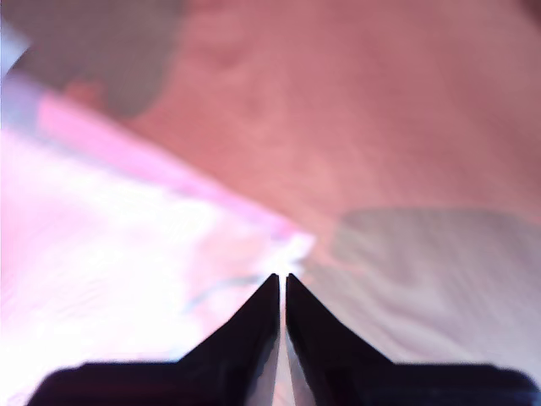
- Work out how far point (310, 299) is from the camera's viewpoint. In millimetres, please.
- About 108 mm.
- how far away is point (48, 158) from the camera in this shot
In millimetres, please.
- About 187 mm.
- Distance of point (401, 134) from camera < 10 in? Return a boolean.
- True
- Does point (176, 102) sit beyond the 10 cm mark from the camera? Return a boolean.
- True
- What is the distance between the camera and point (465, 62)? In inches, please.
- About 7.3 in.
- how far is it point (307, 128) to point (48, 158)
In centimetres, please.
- About 12.6 cm.
